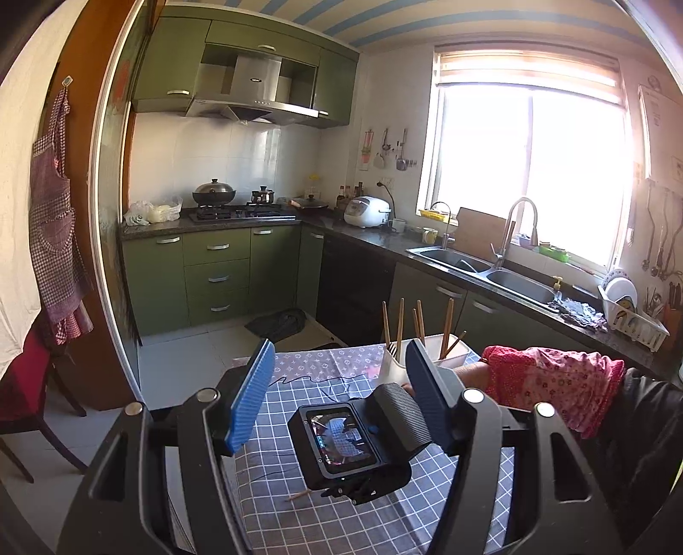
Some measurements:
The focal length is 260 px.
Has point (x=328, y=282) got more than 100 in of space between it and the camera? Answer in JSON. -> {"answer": false}
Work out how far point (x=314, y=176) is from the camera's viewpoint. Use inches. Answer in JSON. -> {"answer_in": 91.7}
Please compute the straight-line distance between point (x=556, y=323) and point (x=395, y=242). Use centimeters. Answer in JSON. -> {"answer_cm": 97.5}
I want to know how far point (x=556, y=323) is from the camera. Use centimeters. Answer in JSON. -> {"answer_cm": 70.8}
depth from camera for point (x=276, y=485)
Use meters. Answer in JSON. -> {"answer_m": 0.281}
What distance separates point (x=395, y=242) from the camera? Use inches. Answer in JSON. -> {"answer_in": 58.3}
